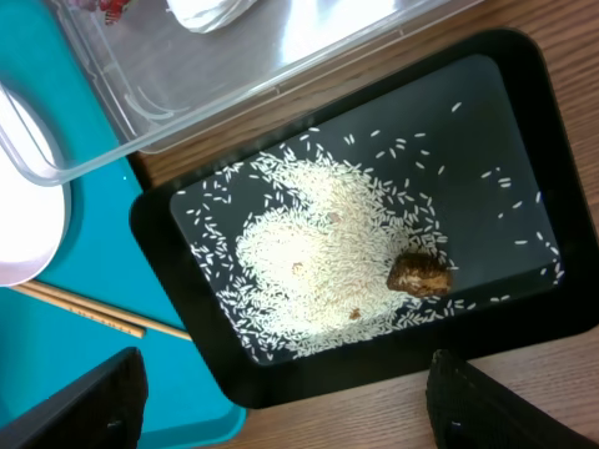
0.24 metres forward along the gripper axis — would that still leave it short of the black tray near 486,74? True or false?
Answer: false
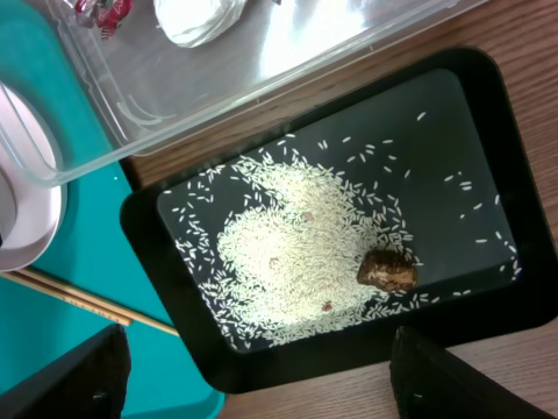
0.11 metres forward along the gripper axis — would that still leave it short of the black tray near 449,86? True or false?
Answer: true
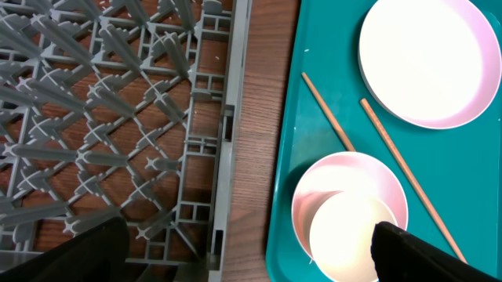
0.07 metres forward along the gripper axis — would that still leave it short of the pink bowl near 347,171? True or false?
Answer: true
